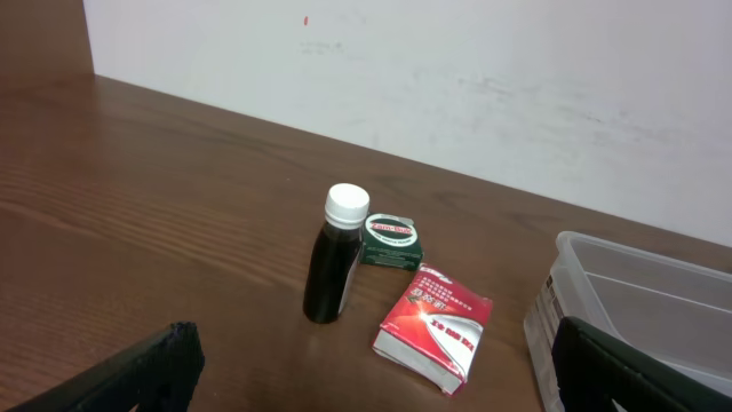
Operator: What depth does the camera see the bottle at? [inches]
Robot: I'd say 10.5 inches.
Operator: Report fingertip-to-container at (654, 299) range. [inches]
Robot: Something like 13.0 inches.
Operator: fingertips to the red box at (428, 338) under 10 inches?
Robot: yes
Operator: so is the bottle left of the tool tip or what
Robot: yes
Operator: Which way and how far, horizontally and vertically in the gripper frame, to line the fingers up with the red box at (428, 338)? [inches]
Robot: Move 1.7 inches right and 5.2 inches down.
